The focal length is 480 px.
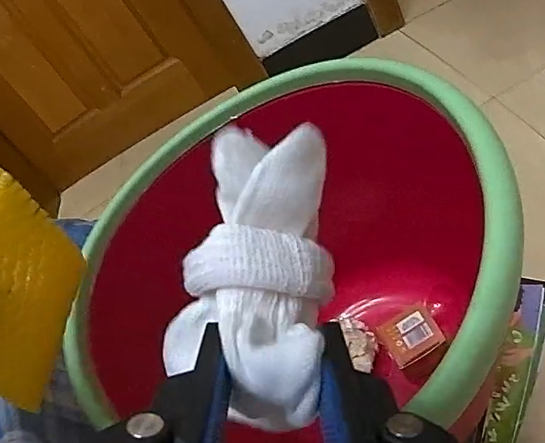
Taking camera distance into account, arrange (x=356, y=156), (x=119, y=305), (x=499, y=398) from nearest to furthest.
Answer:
1. (x=119, y=305)
2. (x=356, y=156)
3. (x=499, y=398)

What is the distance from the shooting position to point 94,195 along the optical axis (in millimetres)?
1496

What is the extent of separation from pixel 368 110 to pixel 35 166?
1560 millimetres

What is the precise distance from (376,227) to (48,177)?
1.517 m

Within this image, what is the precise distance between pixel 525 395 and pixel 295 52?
1141mm

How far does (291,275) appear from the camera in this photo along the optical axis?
0.364ft

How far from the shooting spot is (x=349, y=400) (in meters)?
0.086

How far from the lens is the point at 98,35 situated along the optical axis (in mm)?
1309

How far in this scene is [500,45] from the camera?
1049 millimetres

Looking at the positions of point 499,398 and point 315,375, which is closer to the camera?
point 315,375

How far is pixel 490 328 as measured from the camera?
0.491ft

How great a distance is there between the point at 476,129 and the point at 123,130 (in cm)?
149.7

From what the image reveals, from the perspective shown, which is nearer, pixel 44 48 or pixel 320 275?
pixel 320 275

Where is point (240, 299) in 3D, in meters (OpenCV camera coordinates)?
(-0.007, 0.018, 0.110)

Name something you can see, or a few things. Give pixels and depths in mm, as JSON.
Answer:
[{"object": "small orange box", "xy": [409, 333], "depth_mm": 362}]

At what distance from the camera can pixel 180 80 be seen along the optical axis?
1.463m

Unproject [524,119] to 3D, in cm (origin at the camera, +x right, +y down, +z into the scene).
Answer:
(52.5, -21.0, 86.9)

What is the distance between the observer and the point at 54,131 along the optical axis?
147.7 cm
